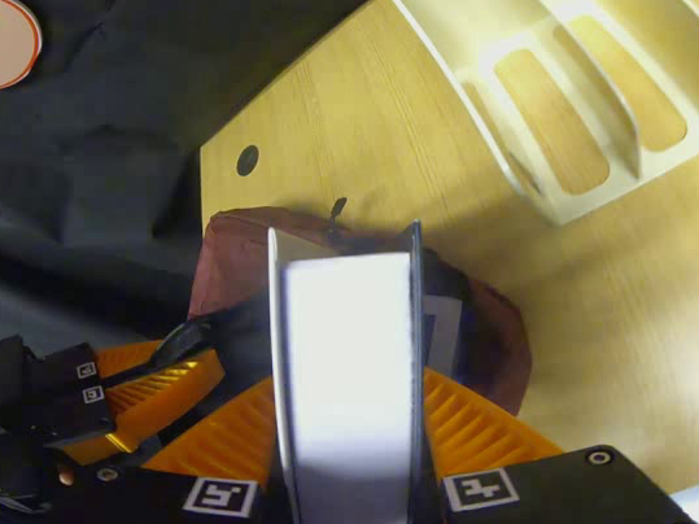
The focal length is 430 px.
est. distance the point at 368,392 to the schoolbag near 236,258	364 mm
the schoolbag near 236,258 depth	450 mm
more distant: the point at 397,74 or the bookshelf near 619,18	The point at 397,74
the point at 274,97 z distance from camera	607 mm
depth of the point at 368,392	113 mm
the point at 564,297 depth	322 mm
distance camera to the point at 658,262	271 mm
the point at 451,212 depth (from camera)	402 mm
